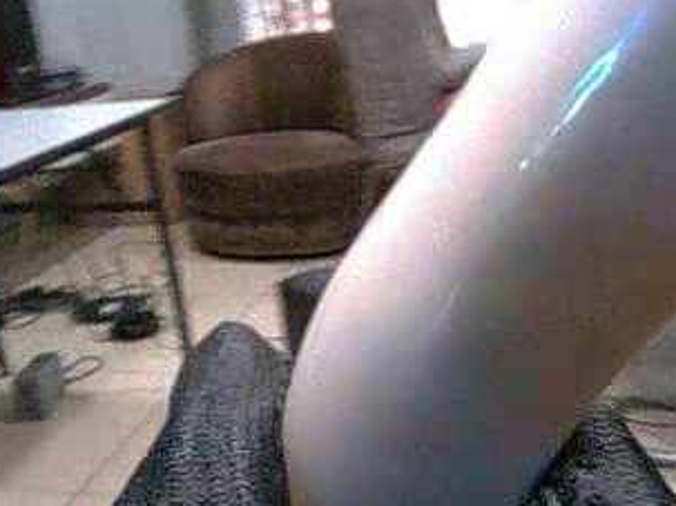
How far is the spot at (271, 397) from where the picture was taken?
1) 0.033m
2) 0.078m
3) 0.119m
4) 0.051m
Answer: 2
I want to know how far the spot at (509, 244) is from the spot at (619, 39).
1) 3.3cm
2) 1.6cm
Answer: 2
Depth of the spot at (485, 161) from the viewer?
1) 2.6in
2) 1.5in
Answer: 1
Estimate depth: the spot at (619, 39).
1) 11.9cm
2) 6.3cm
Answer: 2
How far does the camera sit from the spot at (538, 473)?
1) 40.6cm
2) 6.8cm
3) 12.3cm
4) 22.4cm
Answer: 2
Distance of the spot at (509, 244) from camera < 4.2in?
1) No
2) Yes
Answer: 2
